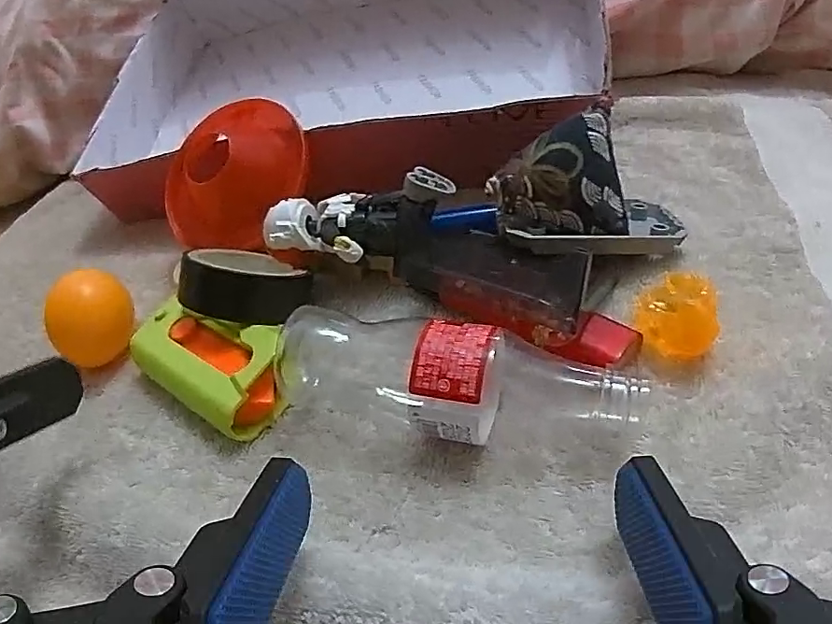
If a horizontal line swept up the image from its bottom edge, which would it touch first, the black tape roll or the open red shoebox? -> The black tape roll.
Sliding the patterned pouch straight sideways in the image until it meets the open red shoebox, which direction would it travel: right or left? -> Left.
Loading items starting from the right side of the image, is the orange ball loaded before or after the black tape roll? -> After.
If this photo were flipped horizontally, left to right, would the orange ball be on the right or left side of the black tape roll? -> Right.
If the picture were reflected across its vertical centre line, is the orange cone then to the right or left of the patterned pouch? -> Right.
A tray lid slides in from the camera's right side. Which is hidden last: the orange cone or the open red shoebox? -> The orange cone.
